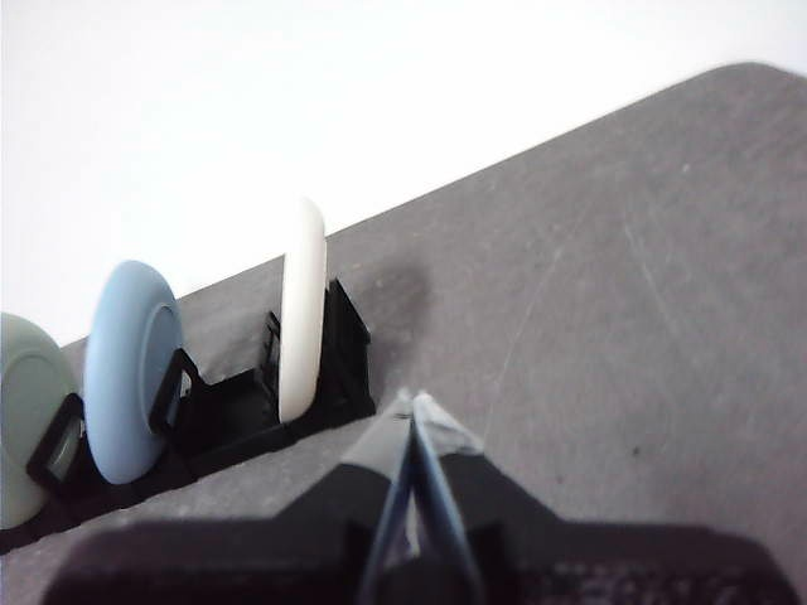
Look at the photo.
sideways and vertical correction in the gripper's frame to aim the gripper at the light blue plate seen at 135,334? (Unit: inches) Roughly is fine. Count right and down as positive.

(-9, 5)

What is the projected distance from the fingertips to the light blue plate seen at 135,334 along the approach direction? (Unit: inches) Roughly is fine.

12

